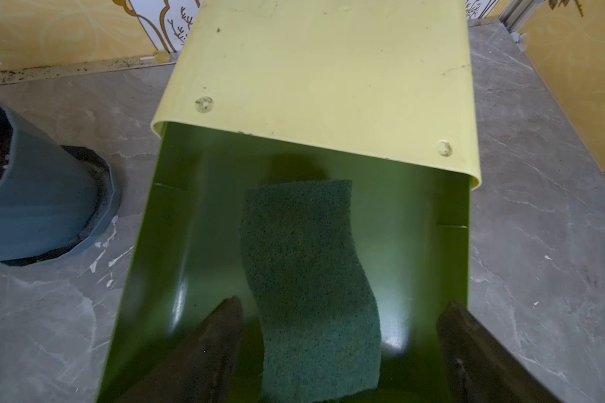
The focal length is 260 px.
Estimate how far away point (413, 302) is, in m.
0.19
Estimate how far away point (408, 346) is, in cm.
18.2
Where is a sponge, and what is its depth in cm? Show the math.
Pixel: (307, 279)
Opposite edges: (255, 299), (368, 283)
Span in the image = √((368 − 255)² + (299 − 283)²) = 114 px
Physical span ≈ 6.5 cm
Distance = focal length × physical span ÷ span in the image = 260 × 6.5 ÷ 114 = 14.8 cm
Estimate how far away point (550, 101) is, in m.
0.50
